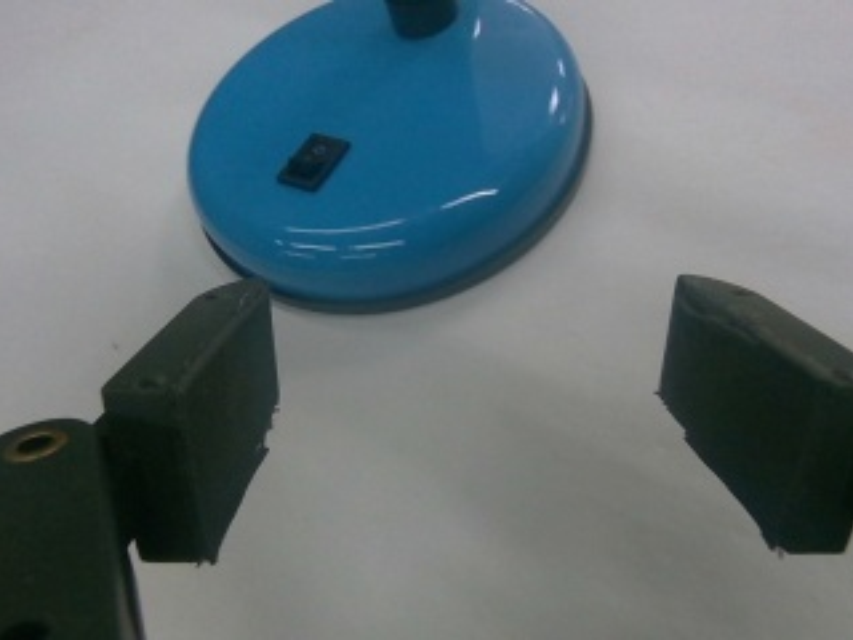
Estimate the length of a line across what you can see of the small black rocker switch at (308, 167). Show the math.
Actual size ~ 2.1 cm
Opposite edges: (293, 186), (334, 136)
Size in the image = sqrt((334 - 293)**2 + (186 - 136)**2) = 65 px
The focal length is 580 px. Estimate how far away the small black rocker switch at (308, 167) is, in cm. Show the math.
Depth = focal length * actual size / size in the image = 580 * 2.1 / 65 = 18.7 cm
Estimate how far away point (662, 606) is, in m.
0.124
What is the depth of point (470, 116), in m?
0.179
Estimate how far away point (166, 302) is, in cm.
19.7
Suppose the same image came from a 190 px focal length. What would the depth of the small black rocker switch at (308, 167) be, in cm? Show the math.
Depth = focal length * actual size / size in the image = 190 * 2.1 / 65 = 6.1 cm
